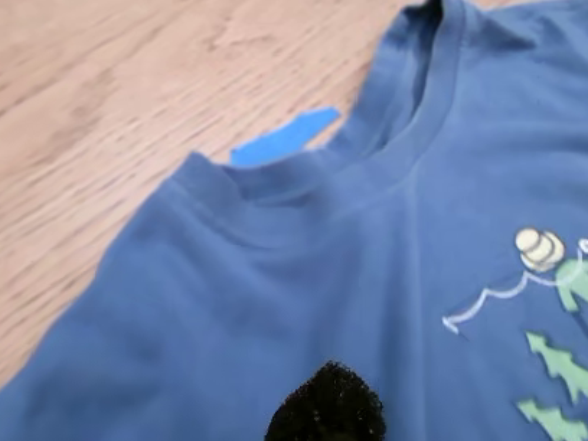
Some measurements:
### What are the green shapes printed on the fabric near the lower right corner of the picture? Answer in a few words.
Shapes like pine trees

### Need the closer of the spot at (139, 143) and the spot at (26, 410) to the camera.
The spot at (26, 410).

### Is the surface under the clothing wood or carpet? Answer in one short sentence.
The surface is wood.

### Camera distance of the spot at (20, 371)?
~6.0 in.

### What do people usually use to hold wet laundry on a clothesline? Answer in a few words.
Clothes pegs or clothespins

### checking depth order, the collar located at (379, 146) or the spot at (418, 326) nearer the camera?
The spot at (418, 326).

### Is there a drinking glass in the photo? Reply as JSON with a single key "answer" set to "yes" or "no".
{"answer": "no"}

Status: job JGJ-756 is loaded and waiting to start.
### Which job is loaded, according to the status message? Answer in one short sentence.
The loaded job is JGJ-756.

